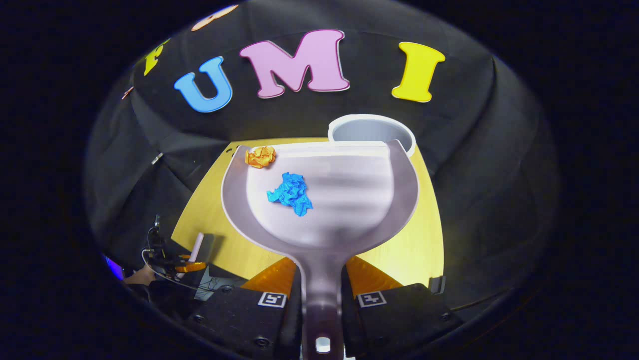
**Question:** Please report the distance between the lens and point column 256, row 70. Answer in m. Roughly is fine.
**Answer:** 0.36

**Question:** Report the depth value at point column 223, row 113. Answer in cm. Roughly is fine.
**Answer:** 53

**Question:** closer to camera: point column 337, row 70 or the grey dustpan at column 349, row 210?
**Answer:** grey dustpan at column 349, row 210

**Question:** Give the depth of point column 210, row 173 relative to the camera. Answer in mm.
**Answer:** 606

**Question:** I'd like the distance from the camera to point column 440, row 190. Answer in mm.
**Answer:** 684

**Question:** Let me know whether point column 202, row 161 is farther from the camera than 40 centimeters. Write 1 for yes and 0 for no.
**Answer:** 1

